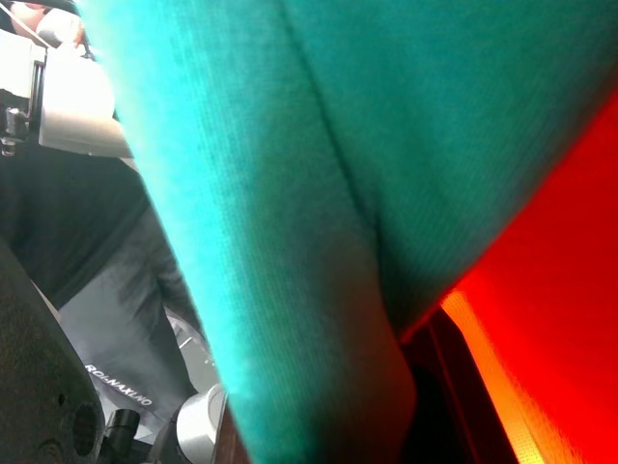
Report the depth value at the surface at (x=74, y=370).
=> 208 mm
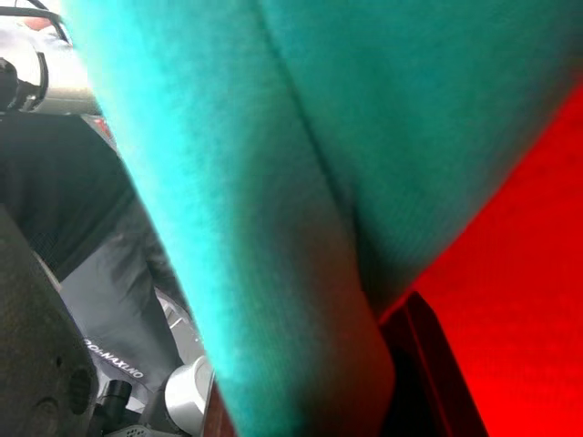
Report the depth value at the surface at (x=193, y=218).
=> 62 mm
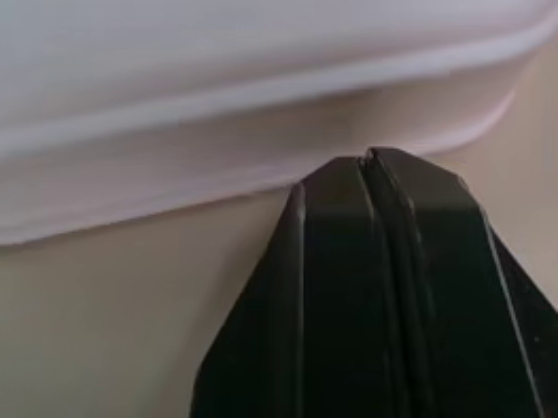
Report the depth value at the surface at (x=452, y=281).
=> 65 mm
